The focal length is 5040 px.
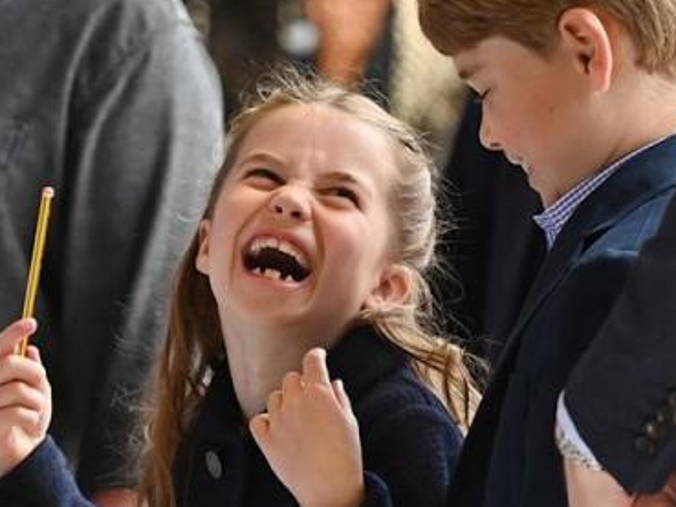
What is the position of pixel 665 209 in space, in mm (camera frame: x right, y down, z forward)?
(292, -39, 4482)

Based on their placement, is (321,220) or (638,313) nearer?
(638,313)

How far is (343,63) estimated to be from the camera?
5.77 m

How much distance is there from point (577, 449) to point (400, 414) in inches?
29.3

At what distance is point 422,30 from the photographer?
203 inches

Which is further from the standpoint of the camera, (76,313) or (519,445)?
(76,313)

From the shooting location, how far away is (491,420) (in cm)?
488

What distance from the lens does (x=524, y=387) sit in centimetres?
479

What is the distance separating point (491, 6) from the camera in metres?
4.86

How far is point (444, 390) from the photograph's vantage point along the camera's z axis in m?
5.28

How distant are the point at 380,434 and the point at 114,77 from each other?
32.1 inches

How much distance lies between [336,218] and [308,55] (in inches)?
24.5

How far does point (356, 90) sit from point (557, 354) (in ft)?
3.06

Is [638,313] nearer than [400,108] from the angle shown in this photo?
Yes

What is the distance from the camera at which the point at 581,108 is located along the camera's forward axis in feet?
15.9

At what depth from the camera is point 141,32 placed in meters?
5.82

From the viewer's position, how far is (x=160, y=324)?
5.75 meters

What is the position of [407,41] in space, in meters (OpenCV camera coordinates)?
(0.08, -0.24, 5.80)

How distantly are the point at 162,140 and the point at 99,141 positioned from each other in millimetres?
71

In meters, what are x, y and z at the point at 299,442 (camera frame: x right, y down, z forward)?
(-0.04, 0.19, 4.94)

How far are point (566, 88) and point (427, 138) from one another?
865 millimetres
